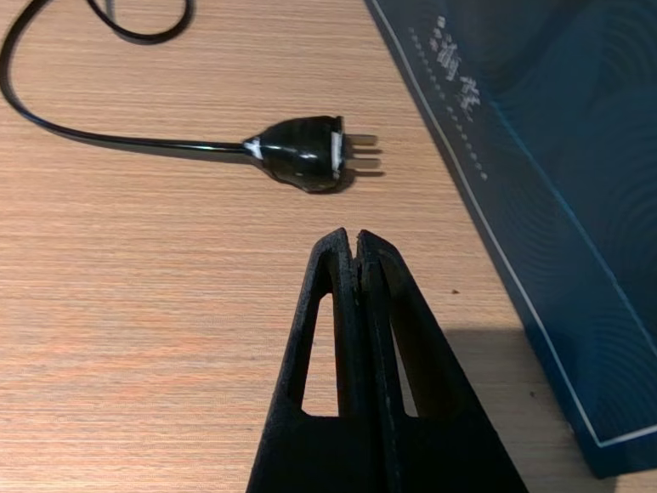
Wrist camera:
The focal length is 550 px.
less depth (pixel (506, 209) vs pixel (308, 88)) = pixel (506, 209)
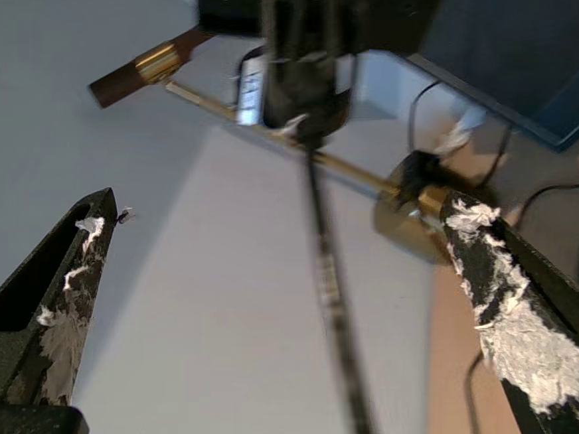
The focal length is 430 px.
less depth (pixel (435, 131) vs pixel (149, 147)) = pixel (149, 147)
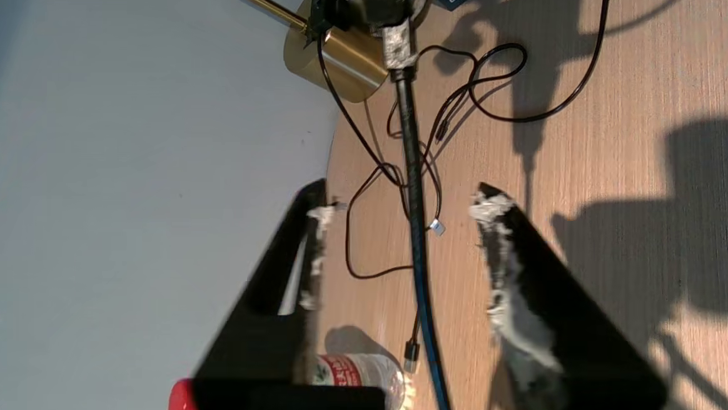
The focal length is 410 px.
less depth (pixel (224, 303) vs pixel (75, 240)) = pixel (75, 240)
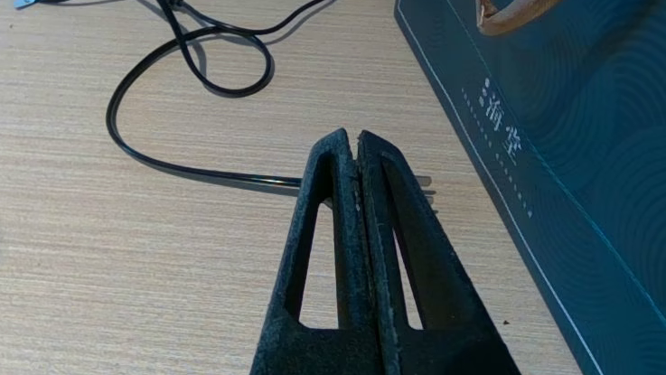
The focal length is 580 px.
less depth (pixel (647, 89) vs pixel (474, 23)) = pixel (647, 89)
